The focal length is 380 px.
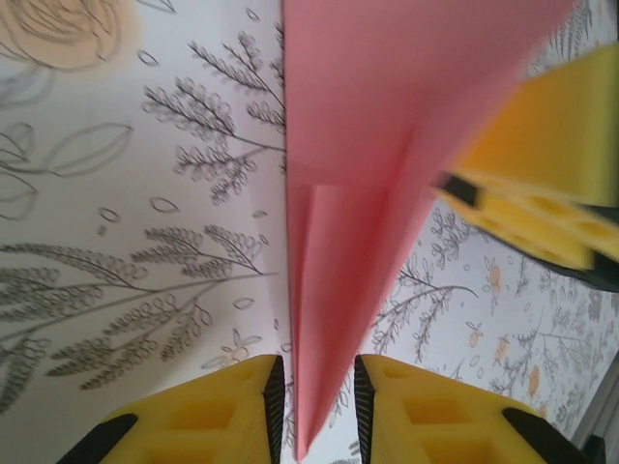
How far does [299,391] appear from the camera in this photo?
0.412 ft

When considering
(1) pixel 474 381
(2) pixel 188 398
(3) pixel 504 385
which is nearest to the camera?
(2) pixel 188 398

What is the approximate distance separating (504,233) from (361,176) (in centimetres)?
5.4

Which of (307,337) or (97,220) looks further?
(307,337)

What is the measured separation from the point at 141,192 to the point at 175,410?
0.05m

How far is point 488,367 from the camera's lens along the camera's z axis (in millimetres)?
223

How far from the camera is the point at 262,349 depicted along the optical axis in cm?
11.8

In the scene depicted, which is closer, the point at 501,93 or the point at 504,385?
the point at 501,93

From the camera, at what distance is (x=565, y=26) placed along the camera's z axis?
309 millimetres

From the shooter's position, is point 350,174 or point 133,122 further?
point 350,174

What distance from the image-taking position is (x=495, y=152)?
0.300 feet

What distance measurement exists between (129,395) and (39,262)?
38 mm

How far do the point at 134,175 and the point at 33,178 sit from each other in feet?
0.07

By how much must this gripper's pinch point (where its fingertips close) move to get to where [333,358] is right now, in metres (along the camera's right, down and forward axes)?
(0.005, 0.010, 0.039)

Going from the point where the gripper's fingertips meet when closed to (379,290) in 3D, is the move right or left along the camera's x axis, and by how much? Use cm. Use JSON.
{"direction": "right", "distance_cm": 2.3}

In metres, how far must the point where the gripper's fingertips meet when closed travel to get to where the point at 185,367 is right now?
0.04

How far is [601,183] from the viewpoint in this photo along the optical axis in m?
0.07

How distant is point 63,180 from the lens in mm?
83

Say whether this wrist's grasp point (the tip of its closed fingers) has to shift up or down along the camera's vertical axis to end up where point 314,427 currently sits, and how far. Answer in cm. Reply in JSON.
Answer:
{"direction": "down", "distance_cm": 3.3}

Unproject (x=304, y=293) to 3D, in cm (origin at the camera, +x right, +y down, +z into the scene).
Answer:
(-0.3, 2.0, 12.6)

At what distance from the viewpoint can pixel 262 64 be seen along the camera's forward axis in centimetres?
11.6

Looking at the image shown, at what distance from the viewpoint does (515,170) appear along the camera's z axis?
8.7cm

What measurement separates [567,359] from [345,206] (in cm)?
30.6

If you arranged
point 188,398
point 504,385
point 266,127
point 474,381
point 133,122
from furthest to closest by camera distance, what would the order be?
point 504,385, point 474,381, point 266,127, point 133,122, point 188,398

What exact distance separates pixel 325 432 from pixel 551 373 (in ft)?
0.82

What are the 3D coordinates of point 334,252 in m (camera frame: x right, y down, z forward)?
(0.007, 0.007, 0.131)

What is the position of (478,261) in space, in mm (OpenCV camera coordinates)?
(93, 16, 212)
